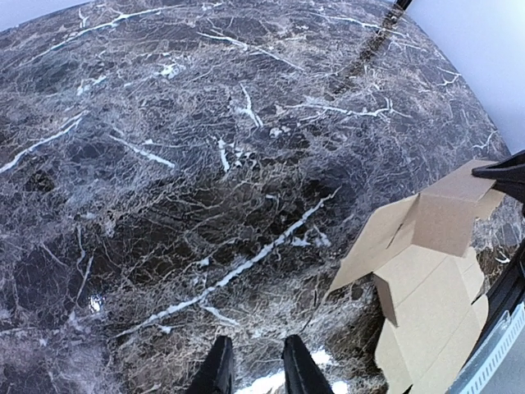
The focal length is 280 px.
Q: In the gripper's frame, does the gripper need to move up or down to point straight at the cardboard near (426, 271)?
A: down
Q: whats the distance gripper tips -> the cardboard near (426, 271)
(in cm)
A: 29.3
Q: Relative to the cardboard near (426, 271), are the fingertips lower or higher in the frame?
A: lower
